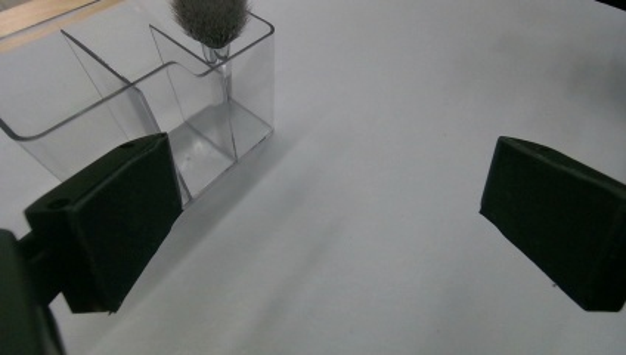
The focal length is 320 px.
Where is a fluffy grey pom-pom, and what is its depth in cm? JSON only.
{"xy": [211, 19], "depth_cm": 11.5}
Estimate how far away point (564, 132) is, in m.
0.272
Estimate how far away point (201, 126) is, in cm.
17.5
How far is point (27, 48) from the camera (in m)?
0.277
